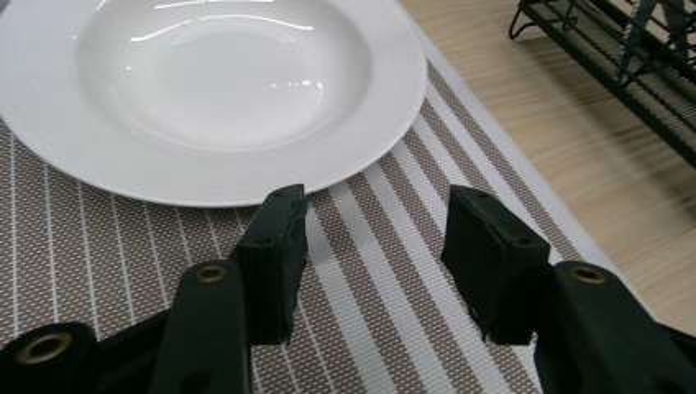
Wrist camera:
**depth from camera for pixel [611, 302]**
Around 0.061 metres.

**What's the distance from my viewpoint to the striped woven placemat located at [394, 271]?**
Around 0.169 metres.

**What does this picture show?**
A robot gripper's two black jaws are held over a striped placemat with a white plate on it, beside a black wire mesh item on a wooden surface.

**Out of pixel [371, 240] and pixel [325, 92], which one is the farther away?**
Pixel [325, 92].

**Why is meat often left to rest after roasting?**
Resting helps the meat keep more of its juices when it is cut.

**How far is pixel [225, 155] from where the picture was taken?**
Around 0.174 metres.

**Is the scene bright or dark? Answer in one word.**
Bright

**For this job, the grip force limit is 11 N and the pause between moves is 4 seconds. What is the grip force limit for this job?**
The grip force limit is 11 N.

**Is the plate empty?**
Yes, the plate is empty.

